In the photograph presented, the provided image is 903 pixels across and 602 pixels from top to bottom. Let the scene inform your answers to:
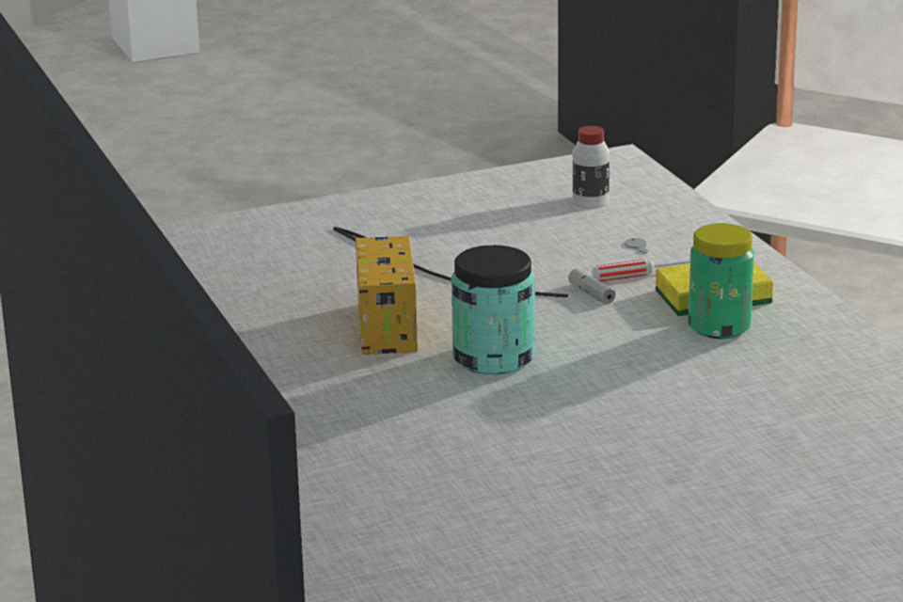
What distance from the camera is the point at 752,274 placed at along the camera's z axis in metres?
2.313

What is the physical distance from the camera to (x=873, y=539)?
196.3cm

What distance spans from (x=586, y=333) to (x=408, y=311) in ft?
0.642

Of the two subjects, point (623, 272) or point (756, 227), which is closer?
point (623, 272)

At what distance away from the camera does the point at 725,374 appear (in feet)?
7.401

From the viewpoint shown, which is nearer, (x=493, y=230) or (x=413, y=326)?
(x=413, y=326)

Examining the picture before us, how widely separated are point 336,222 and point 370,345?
355 millimetres

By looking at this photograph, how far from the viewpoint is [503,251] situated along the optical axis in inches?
89.27

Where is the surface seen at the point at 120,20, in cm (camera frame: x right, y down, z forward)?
(-84.4, -71.7, 568.0)

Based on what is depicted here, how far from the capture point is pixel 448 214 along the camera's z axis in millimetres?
2645

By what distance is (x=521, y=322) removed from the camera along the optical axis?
2.245 m

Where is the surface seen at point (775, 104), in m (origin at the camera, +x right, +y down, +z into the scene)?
(0.632, -0.383, 4.341)

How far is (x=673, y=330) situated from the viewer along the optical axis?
92.53 inches

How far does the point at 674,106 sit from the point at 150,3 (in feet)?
5.392

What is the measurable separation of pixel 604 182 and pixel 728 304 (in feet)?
1.257

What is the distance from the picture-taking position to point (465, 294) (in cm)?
223.2
